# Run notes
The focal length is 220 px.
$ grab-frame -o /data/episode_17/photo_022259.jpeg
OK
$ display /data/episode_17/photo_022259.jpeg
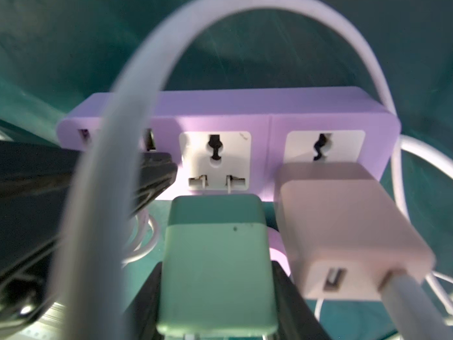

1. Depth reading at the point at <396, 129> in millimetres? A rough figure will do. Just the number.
102
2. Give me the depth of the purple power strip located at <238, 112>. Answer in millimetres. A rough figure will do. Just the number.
100
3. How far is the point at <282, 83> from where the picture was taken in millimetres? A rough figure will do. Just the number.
118
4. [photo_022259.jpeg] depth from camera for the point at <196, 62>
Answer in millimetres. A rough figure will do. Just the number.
112
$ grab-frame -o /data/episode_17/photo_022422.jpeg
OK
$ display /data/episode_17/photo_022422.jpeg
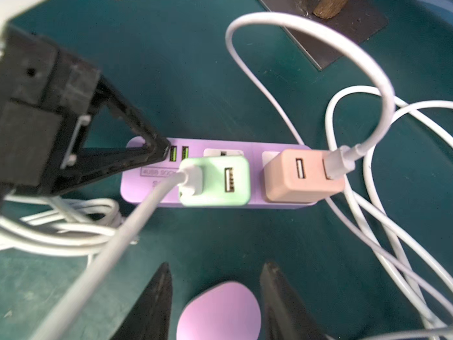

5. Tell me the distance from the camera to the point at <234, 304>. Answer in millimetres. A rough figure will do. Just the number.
169
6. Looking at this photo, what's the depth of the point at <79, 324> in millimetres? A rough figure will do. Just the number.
164
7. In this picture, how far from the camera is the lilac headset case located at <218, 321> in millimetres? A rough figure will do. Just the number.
164
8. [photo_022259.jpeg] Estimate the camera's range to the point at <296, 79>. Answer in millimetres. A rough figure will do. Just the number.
117
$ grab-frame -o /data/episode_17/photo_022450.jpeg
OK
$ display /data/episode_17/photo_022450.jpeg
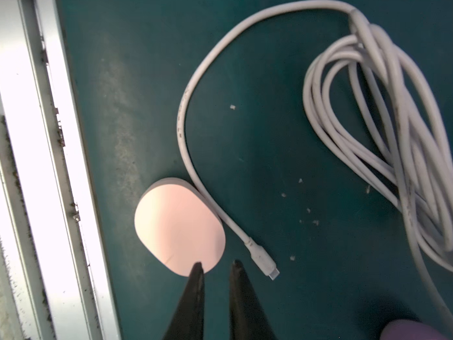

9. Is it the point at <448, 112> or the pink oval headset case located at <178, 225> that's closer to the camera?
pink oval headset case located at <178, 225>
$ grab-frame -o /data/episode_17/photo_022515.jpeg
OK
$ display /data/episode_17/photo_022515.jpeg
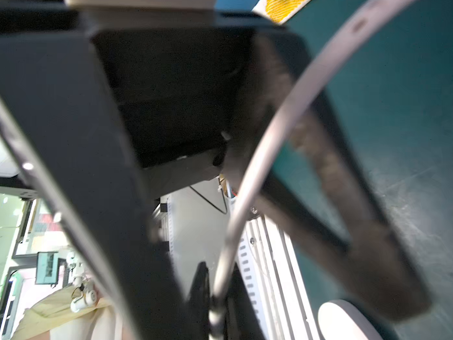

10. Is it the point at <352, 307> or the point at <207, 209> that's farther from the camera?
point at <207, 209>
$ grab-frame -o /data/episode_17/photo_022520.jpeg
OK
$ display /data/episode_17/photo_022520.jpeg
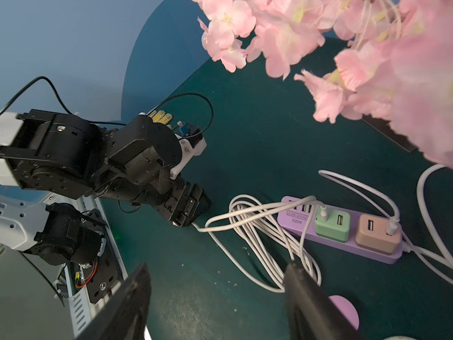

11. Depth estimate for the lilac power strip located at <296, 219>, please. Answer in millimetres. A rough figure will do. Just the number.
367
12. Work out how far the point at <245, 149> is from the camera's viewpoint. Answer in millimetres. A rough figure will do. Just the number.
503
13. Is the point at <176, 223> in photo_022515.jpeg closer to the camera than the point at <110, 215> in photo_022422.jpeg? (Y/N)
N
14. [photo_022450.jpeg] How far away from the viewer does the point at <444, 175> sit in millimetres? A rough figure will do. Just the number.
133
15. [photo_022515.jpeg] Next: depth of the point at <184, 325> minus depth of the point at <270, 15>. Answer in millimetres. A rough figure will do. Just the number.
-309
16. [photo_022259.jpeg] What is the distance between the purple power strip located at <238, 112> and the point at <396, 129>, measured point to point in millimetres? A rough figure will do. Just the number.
71
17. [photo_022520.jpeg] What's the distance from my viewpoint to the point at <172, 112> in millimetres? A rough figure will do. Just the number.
663
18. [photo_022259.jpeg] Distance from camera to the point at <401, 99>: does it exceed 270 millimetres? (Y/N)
N
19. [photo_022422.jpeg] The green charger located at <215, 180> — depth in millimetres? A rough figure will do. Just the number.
127
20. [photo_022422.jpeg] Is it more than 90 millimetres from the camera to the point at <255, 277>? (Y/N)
Y
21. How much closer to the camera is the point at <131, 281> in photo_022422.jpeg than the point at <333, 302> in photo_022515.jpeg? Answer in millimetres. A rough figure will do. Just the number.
65
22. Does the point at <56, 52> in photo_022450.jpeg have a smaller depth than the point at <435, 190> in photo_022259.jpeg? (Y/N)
Y
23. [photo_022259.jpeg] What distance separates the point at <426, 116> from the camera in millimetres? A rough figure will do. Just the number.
129
